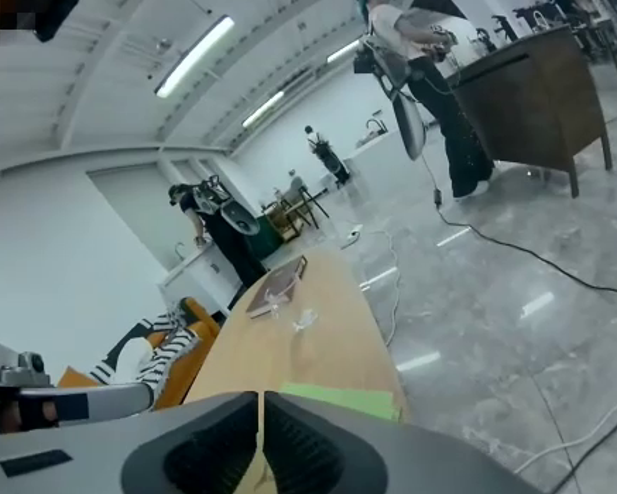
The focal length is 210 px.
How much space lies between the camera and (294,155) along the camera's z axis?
569.2 centimetres

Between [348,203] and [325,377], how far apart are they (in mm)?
3293

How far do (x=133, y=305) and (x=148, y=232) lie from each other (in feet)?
4.074

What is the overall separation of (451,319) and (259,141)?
6.051 meters

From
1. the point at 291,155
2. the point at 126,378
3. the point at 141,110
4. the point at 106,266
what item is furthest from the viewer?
the point at 291,155

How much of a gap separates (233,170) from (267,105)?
1.875 metres

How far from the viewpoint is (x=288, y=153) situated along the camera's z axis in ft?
18.581

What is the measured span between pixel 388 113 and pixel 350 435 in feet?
22.362

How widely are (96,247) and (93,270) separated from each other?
0.271m

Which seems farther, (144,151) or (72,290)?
(144,151)

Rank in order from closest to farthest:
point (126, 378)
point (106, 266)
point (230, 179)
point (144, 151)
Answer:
point (126, 378)
point (106, 266)
point (144, 151)
point (230, 179)

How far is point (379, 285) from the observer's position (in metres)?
1.216

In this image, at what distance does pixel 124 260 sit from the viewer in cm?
168.5

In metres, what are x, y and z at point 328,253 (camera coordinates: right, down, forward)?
(0.067, 0.021, 0.733)

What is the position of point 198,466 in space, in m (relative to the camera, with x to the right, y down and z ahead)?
(-0.038, 0.083, 0.048)

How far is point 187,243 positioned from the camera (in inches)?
115.87

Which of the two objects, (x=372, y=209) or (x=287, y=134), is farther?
(x=287, y=134)

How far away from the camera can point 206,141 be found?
4700mm

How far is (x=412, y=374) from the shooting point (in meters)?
0.642

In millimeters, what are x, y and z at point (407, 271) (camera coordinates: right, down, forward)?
(550, 124, 1167)

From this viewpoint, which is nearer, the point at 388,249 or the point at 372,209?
the point at 388,249

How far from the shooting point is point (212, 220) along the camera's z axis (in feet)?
6.955

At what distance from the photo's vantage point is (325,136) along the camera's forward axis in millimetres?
5601
